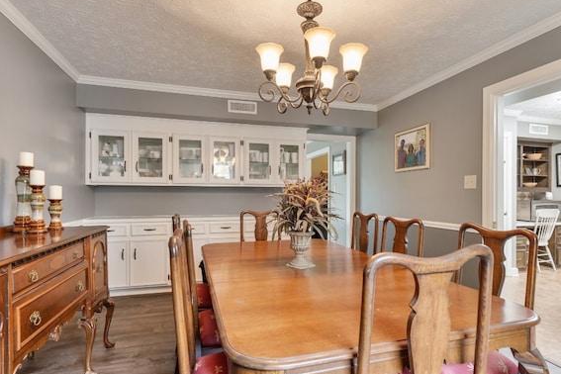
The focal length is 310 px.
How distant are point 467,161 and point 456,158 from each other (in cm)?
13

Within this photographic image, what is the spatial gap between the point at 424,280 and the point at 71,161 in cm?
334

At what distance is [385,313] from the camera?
3.41ft

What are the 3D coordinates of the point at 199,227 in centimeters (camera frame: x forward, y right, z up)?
(369, -98, -48)

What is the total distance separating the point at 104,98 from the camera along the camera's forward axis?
10.6 feet

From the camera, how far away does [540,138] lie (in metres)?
5.05

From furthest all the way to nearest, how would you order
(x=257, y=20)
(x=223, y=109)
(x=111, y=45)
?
(x=223, y=109), (x=111, y=45), (x=257, y=20)

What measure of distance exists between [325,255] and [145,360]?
1.43m

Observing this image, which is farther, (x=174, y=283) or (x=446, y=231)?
(x=446, y=231)

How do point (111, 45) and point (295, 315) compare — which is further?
point (111, 45)

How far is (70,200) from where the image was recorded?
2.98 meters

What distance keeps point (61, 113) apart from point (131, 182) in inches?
36.6

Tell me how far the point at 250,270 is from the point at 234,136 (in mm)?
2407

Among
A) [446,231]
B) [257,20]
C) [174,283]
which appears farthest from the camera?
[446,231]

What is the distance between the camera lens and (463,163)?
2.82 meters

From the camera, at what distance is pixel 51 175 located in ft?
8.55

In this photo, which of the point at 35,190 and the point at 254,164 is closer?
the point at 35,190

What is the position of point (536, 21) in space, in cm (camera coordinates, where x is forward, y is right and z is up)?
(209, 177, 114)

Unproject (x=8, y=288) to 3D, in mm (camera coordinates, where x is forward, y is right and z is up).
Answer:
(1155, -1020, -380)

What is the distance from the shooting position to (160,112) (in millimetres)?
3389

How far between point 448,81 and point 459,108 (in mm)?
317

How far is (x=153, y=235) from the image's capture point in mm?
3505

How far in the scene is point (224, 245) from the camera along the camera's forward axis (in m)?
2.43
